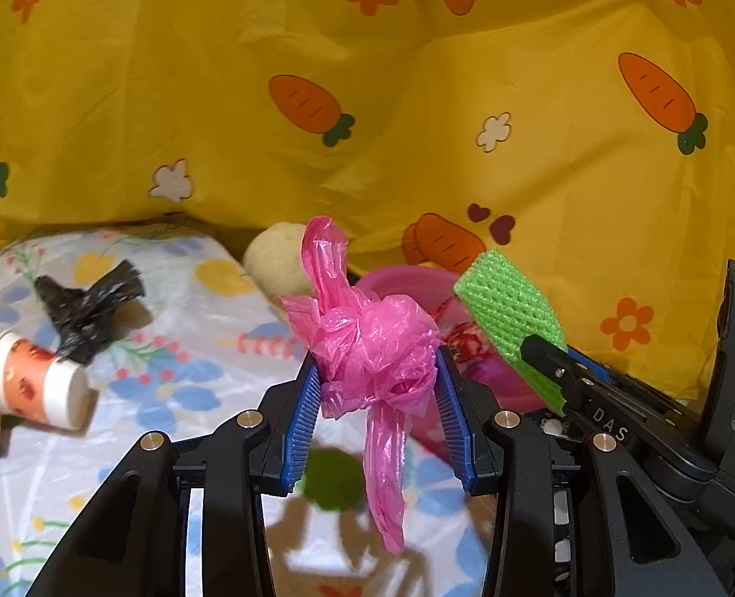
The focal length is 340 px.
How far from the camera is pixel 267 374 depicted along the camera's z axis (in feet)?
1.01

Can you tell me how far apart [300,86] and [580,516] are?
0.56 m

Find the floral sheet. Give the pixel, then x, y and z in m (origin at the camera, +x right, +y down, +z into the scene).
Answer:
[207,364], at (-0.152, 0.065, 0.290)

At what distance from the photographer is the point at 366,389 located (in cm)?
11.9

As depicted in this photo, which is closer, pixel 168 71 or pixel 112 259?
pixel 168 71

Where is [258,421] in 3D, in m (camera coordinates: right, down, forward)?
(-0.028, 0.032, 0.079)

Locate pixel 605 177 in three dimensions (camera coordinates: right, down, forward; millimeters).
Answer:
(329, -161, 357)

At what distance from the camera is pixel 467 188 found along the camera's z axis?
0.48 m

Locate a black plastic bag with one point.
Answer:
(85, 304)

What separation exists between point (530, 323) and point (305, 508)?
0.20 metres

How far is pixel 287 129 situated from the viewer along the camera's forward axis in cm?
49.0

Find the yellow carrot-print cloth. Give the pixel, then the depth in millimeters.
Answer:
[438,116], 499 millimeters

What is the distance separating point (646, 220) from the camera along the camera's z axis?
331 millimetres

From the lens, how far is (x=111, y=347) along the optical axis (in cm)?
25.8

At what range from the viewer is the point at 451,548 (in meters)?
0.20

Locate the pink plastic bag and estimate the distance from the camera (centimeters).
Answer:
(372, 348), 11.8 centimeters

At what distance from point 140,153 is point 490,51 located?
52.6 centimetres

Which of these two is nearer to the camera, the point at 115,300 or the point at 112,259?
the point at 115,300

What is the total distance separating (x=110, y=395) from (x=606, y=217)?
0.61m

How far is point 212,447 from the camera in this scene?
0.224ft

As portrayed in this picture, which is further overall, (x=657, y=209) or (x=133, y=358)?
(x=657, y=209)
